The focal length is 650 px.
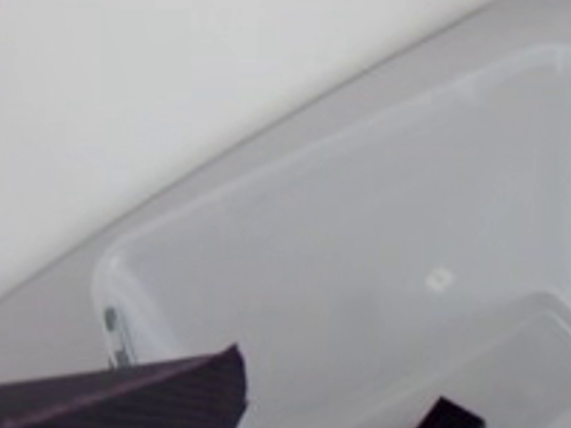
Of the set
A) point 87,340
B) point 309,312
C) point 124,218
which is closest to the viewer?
point 309,312

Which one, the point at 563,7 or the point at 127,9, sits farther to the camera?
the point at 563,7

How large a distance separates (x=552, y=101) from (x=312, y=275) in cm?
16.5

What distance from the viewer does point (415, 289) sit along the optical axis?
377 mm

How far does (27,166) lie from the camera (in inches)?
21.42

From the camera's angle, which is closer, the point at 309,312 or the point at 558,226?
the point at 309,312

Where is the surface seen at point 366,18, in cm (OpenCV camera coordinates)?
(8.2, -21.0, 67.0)

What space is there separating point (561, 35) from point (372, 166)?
0.456m

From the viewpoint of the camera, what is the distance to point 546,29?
669 millimetres

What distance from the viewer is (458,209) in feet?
1.170

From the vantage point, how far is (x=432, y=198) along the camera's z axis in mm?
346

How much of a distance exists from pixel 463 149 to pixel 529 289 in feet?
0.446

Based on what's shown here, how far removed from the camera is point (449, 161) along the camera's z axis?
0.338m

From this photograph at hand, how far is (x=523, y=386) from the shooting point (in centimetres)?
37.6

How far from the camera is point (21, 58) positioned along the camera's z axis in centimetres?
49.6

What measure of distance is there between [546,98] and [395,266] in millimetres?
129

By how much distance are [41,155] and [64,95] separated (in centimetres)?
5.7

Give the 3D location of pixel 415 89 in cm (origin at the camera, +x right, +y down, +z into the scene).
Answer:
(12.9, -12.5, 63.3)

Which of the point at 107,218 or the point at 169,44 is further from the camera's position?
the point at 107,218

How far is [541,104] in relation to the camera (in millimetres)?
337

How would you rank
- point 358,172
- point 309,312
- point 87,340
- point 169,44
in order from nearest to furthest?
point 358,172, point 309,312, point 87,340, point 169,44

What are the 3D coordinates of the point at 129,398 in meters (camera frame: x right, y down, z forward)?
(-0.021, 0.024, 0.081)

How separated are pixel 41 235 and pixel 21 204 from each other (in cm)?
4.0
